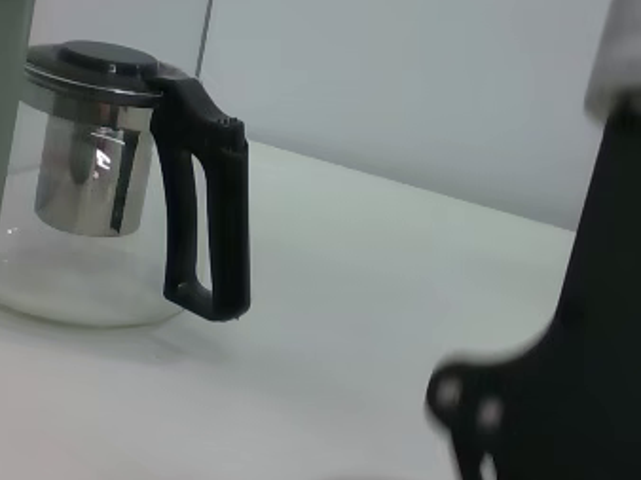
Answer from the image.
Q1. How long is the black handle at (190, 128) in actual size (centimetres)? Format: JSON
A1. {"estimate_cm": 11}

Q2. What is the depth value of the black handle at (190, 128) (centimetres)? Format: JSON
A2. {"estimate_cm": 51}

